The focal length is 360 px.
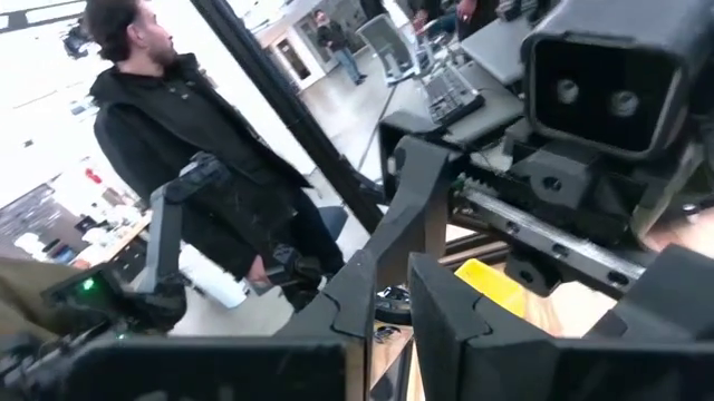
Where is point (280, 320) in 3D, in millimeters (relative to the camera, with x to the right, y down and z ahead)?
(-518, 794, 2423)

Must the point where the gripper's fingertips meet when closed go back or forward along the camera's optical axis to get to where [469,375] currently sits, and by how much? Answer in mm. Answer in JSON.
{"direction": "back", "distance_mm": 48}

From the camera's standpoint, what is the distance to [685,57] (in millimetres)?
101

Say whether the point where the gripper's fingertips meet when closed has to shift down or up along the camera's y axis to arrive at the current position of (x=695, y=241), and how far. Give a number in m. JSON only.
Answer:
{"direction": "down", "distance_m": 0.031}

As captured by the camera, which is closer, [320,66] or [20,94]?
[20,94]

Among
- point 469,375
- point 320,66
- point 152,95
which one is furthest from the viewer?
point 320,66

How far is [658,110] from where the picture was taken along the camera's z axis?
11.3cm

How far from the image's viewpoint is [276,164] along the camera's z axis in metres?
1.269

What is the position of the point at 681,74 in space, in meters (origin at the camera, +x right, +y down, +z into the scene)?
(0.094, -0.037, 0.104)

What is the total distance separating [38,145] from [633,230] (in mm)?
3831

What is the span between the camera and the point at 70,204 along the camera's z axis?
2778 millimetres

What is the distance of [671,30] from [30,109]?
393.6cm

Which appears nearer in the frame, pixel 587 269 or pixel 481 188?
pixel 587 269

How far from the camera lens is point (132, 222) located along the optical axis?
2629mm

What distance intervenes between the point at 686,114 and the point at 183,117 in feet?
3.579

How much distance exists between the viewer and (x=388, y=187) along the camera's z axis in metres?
0.211

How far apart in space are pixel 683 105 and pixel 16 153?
12.549ft

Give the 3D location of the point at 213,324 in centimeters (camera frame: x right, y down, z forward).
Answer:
(-119.1, 101.4, 297.3)

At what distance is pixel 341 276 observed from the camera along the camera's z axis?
0.276 feet

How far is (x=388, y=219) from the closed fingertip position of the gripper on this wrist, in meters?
0.040

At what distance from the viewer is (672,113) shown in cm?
11.1

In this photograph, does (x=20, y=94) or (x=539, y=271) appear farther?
(x=20, y=94)

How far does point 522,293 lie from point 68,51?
3999 mm

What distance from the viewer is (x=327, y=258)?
4.929 feet

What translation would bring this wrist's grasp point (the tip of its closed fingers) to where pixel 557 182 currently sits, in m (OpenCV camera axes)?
(0.067, -0.026, 0.030)

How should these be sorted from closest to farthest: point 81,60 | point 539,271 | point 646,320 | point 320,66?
point 646,320, point 539,271, point 81,60, point 320,66

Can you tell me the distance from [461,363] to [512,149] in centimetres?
11.9
